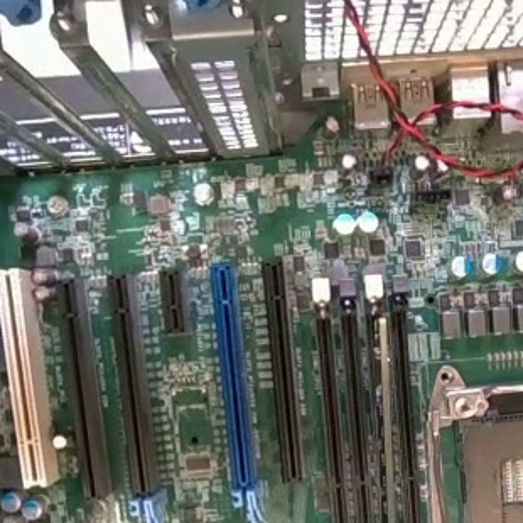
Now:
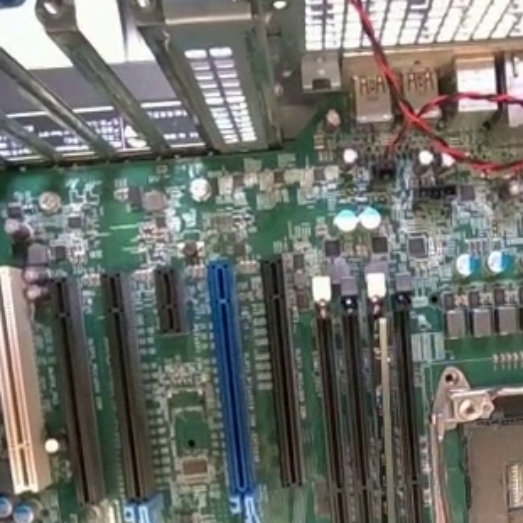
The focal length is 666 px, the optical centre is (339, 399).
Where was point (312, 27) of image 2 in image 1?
[312, 39]
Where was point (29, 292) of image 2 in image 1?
[38, 293]
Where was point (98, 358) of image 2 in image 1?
[104, 357]
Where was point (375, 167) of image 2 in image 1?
[372, 173]
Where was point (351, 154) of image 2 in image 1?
[350, 159]
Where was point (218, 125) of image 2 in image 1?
[221, 132]
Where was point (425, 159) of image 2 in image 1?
[422, 164]
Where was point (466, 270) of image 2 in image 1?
[461, 272]
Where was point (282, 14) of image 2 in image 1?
[283, 27]
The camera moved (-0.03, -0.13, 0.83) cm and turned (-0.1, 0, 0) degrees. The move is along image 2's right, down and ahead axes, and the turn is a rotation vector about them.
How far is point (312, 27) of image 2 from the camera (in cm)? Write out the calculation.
In image 1: (312, 39)
Lens distortion: small
With the camera's turn undone = (312, 39) rotated by (0.1, 0, 0) degrees = (312, 37)
Disparity in y = 37 − 27 = 10 px
Pixels from centre = 37 − 399 = -362 px
Depth = (focal length × move down − pixels from centre × move ahead) / disparity = (666 × (-0.13) − (-362) × 0.83) / 10 = (-86.58 − (-300.46)) / 10 = 213.88 / 10 = 21.4 cm
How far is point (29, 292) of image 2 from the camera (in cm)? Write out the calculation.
In image 1: (38, 293)
Lens distortion: small
With the camera's turn undone = (38, 293) rotated by (0.1, 0, 0) degrees = (38, 292)
Disparity in x = 38 − 29 = 9 px, too small to triangulate
Depth ≈ 25.1 cm
